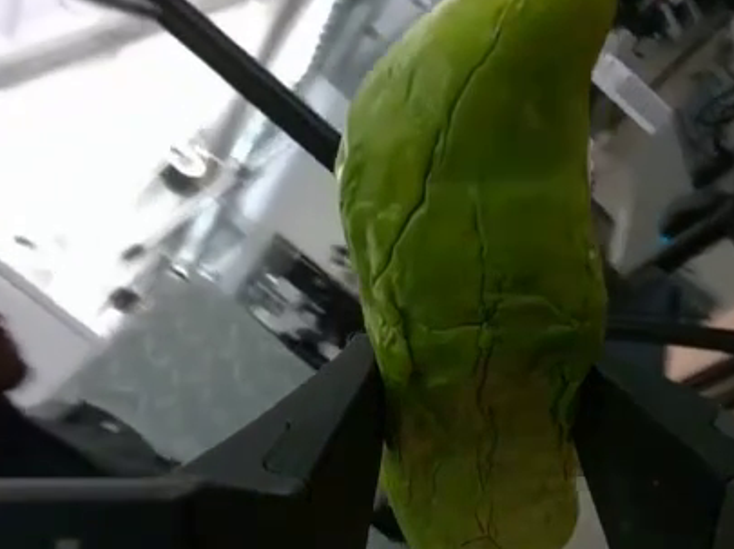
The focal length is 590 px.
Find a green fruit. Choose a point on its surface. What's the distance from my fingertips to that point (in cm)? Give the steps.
Where the fingertips would meet: pixel (483, 356), depth ~ 10.9 cm
Green fruit: pixel (464, 200), depth ~ 8.0 cm
Ahead = object depth - fingertip depth = 8.0 - 10.9 = -2.9 cm
Right of the fingertips ~ -0.5 cm
Down from the fingertips ~ -2.6 cm
Straight-line distance = sqrt(ahead**2 + right**2 + down**2) = sqrt((-2.9)**2 + (-0.5)**2 + (-2.6)**2) = 3.9 cm
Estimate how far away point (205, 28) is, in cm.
65.2
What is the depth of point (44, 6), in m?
2.74
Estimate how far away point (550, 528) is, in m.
0.10
